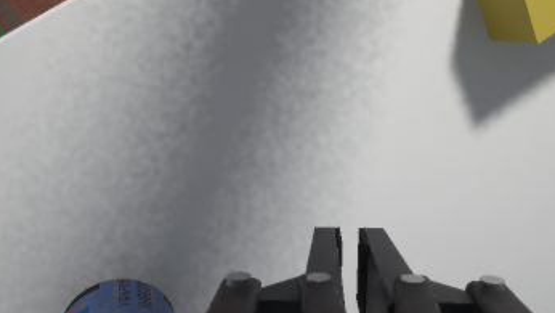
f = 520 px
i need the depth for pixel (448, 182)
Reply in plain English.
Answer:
In this image, the depth of pixel (448, 182) is roughly 366 millimeters.
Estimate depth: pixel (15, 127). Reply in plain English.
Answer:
The camera's distance to pixel (15, 127) comes out to 284 millimeters.
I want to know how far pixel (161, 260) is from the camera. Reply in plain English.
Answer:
Relative to the camera, pixel (161, 260) sits at a depth of 323 millimeters.
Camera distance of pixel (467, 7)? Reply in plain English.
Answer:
The estimated depth of pixel (467, 7) from the camera is 336 millimeters.
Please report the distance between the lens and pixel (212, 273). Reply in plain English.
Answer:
Seen from the camera, pixel (212, 273) lies at a depth of 334 millimeters.
